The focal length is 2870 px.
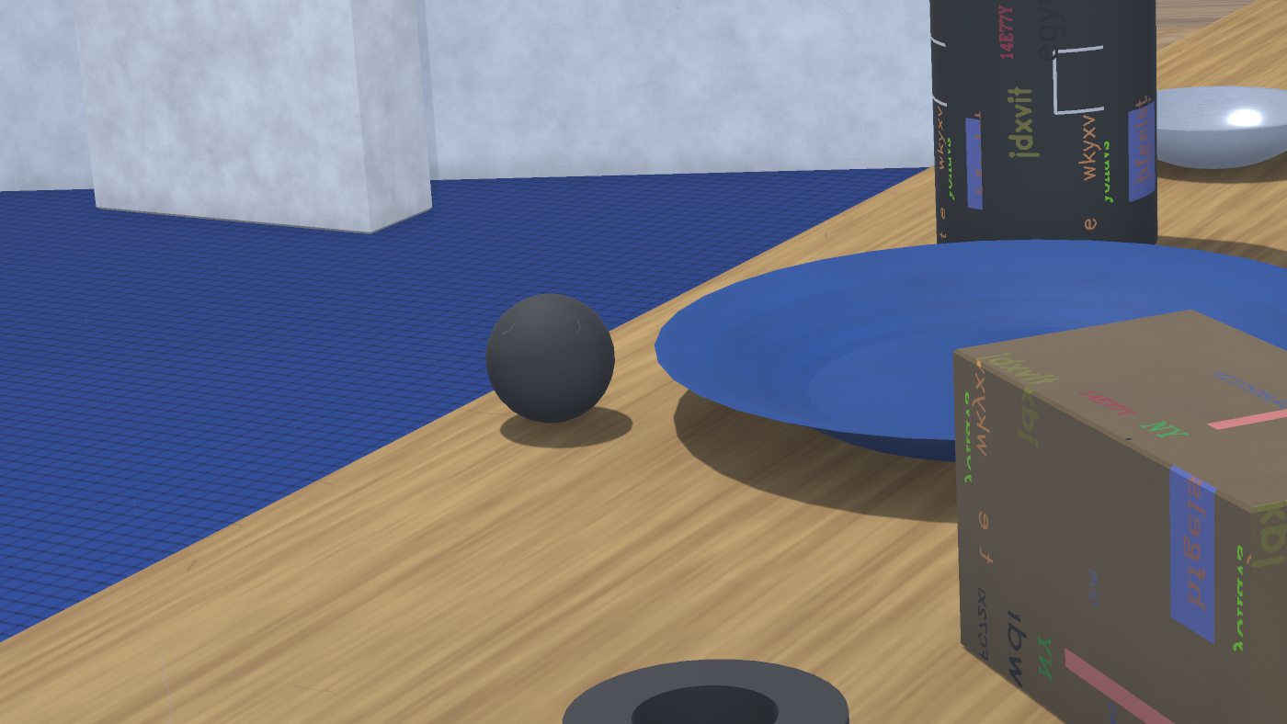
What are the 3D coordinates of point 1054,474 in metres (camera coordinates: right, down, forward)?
(0.091, 0.025, 0.635)

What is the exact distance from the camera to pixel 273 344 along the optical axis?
3.36 meters

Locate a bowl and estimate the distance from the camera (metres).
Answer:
(1221, 116), 1.207 metres

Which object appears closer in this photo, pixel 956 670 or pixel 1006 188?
pixel 956 670

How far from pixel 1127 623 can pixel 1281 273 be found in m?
0.34

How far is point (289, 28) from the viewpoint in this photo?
12.538 feet

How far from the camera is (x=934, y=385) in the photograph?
2.912 feet

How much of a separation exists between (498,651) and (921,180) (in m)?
0.51

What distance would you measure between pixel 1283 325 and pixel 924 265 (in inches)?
5.24

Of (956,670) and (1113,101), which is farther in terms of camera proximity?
(1113,101)

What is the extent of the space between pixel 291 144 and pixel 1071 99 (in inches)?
116.53

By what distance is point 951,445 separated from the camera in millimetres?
801

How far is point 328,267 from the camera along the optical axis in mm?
3691

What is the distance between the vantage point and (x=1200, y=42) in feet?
4.66

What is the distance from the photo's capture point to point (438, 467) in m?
0.85

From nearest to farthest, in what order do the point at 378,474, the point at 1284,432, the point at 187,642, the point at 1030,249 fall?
the point at 1284,432 → the point at 187,642 → the point at 378,474 → the point at 1030,249

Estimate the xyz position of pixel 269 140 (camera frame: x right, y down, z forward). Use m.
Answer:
(-0.507, -0.301, 3.892)

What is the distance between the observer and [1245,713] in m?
0.57
